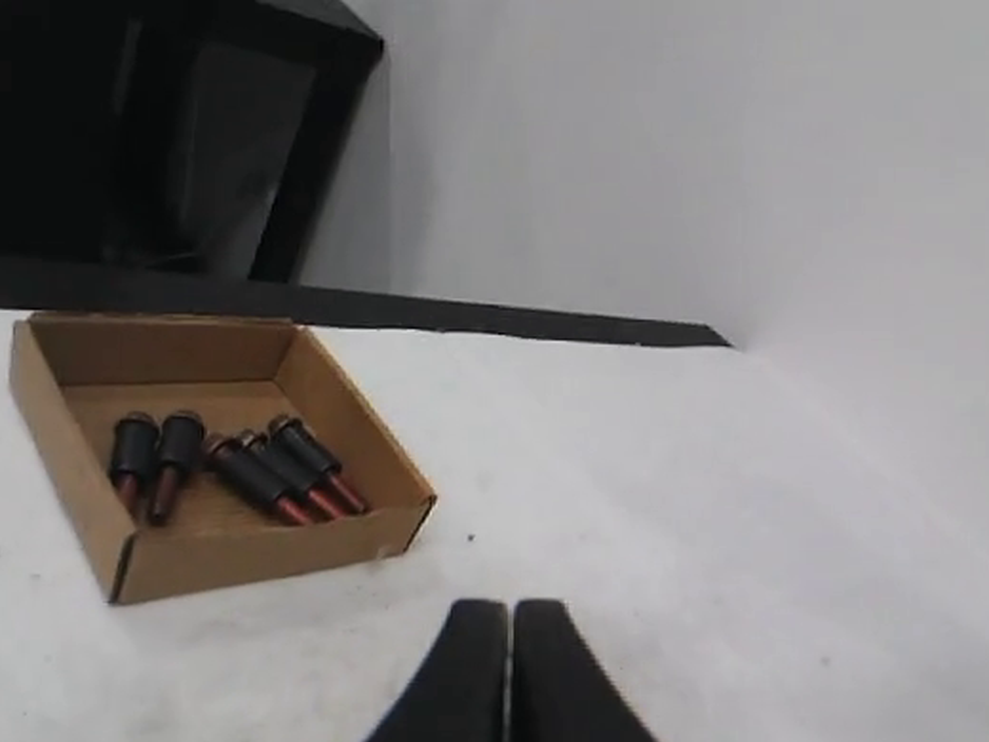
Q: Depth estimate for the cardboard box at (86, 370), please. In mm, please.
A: The depth is 483 millimetres.
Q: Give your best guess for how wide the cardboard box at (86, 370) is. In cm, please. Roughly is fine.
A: About 16 centimetres.
